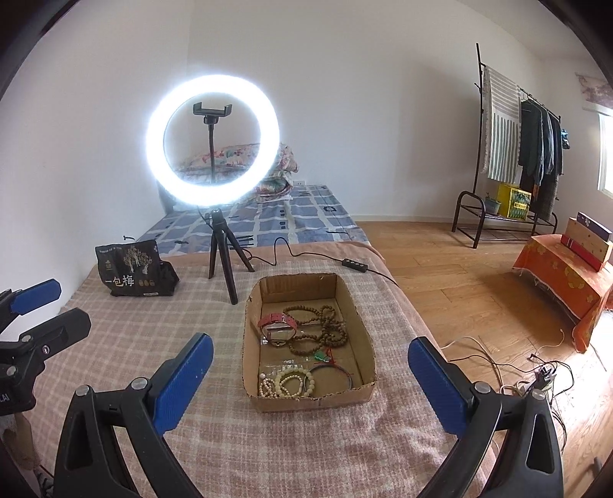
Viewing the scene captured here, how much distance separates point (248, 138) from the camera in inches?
56.76

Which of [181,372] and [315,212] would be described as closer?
[181,372]

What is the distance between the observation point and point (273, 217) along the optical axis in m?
1.037

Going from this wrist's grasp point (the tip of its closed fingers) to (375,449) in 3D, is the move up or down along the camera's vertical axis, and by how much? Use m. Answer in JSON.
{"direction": "down", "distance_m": 0.192}

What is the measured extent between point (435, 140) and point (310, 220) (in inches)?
56.90

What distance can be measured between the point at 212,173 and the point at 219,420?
0.428 meters

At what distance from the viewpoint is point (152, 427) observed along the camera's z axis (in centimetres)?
4.6

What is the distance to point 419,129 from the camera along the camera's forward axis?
1.495 meters

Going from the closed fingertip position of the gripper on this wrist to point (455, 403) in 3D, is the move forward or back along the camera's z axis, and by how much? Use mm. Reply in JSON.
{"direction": "back", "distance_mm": 71}

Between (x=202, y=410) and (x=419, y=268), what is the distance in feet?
4.129

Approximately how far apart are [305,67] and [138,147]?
47.97 inches

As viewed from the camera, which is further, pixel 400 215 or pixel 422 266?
pixel 400 215

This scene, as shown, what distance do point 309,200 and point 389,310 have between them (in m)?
0.968

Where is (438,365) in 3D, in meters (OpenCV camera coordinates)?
(0.051, 0.039, 0.077)

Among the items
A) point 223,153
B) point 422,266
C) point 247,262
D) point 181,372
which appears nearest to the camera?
point 181,372

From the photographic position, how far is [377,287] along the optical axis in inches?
20.87

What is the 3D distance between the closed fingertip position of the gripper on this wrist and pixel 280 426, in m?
0.223

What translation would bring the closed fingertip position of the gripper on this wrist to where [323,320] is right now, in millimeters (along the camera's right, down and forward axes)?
(27, 62, 292)

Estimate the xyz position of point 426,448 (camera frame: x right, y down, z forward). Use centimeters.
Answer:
(15.3, 23.6, 20.9)

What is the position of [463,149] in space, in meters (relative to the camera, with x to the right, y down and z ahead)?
(1.368, -1.028, 1.561)

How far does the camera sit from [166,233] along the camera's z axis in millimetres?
930

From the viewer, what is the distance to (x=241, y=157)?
109.4cm

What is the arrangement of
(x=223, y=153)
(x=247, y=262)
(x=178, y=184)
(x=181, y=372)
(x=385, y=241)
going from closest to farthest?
(x=181, y=372) → (x=178, y=184) → (x=247, y=262) → (x=223, y=153) → (x=385, y=241)

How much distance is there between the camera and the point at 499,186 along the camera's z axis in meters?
1.467

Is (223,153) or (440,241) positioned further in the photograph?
(440,241)

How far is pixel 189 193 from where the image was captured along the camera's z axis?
1.344 ft

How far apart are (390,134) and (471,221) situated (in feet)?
3.658
